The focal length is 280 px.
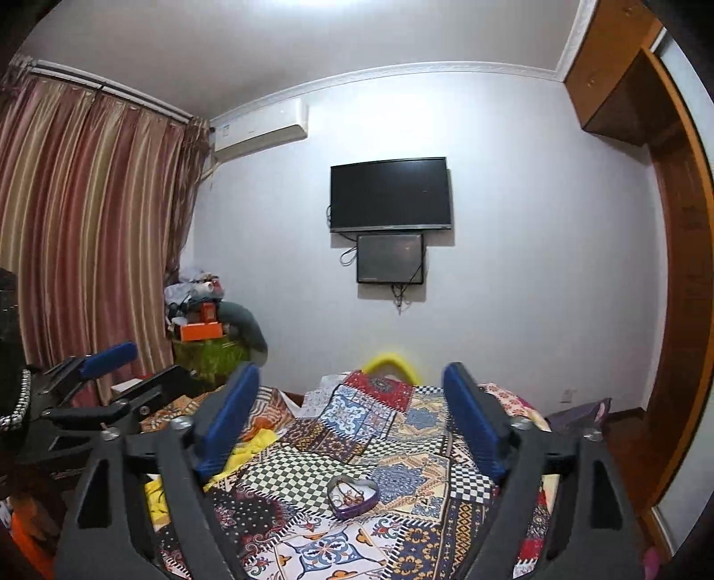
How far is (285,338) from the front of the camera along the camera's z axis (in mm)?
1875

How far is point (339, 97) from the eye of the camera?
5.372 feet

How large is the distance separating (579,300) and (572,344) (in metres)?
0.268

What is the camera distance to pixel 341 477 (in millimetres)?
470

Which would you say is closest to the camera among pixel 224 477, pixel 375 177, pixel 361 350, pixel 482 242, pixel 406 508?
pixel 406 508

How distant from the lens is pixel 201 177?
2.080 meters

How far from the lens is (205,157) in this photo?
2038 millimetres

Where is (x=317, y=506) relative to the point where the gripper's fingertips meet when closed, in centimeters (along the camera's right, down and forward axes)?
(-5.8, 36.9, 28.6)

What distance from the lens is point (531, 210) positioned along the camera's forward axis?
1.307 metres

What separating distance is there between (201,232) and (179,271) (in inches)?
15.27

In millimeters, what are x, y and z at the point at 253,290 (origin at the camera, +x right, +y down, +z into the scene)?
(-684, -33, 1939)

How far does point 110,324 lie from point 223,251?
3.472ft

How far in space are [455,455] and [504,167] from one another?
1.554m

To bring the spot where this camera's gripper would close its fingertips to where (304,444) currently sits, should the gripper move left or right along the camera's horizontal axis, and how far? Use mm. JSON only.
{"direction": "left", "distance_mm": 113}

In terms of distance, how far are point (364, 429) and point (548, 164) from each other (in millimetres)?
1766

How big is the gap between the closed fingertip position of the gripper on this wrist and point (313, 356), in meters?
1.742

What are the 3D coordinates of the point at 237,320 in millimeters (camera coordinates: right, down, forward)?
(-727, 165, 1725)

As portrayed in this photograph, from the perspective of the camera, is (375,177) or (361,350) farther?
(361,350)

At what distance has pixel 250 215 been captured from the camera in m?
1.929

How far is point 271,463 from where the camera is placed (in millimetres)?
530

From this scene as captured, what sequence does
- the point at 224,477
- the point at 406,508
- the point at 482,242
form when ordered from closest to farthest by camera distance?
the point at 406,508, the point at 224,477, the point at 482,242

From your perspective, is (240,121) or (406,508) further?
(240,121)

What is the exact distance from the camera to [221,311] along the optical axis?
1.661 m

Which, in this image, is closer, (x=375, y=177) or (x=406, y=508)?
(x=406, y=508)

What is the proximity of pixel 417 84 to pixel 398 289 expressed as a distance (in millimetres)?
1439

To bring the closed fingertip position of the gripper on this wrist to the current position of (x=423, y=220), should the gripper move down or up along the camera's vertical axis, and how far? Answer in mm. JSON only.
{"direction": "up", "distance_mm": 456}

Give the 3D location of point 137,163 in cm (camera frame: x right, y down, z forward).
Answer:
(-156.6, -98.7, 143.7)
